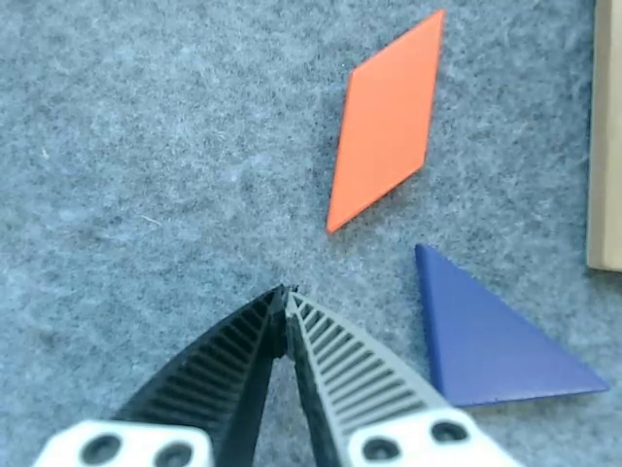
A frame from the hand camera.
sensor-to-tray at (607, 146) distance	12 cm
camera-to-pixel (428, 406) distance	8 cm
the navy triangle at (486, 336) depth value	12 cm
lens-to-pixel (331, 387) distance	9 cm
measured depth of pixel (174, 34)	14 cm
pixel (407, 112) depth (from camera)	13 cm
